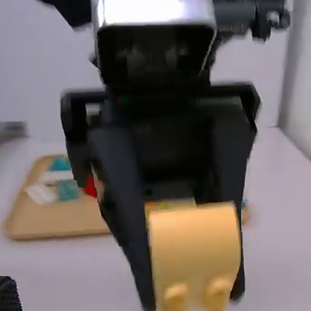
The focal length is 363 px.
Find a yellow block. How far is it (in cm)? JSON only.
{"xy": [194, 255], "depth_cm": 12.4}
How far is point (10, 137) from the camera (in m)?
0.84
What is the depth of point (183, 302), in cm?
12.6
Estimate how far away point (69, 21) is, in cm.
21.6
